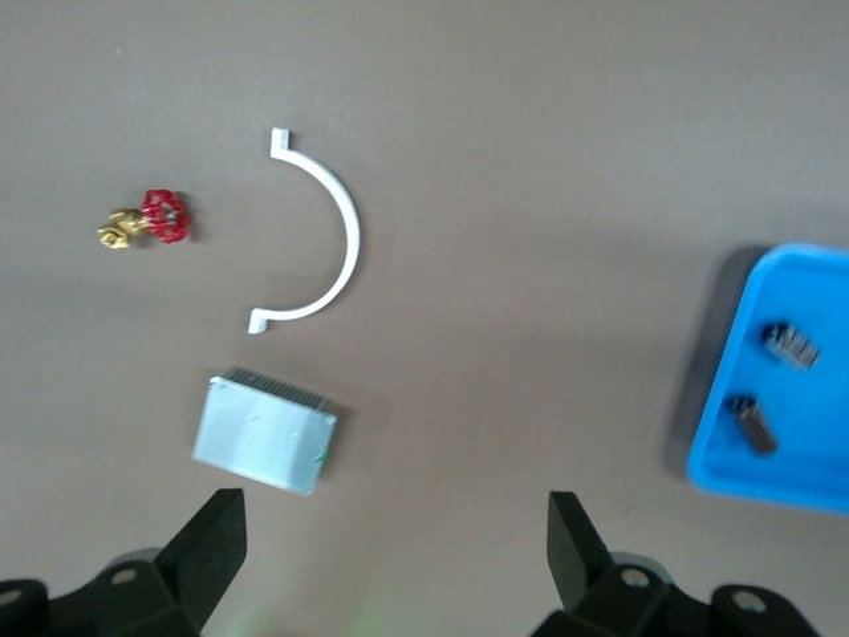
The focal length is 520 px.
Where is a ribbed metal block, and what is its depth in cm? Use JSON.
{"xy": [265, 433], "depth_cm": 52.7}
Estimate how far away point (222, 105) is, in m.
0.478
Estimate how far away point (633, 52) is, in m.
0.457
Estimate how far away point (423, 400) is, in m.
0.554
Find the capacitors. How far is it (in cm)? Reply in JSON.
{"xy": [793, 345], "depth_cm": 50.0}
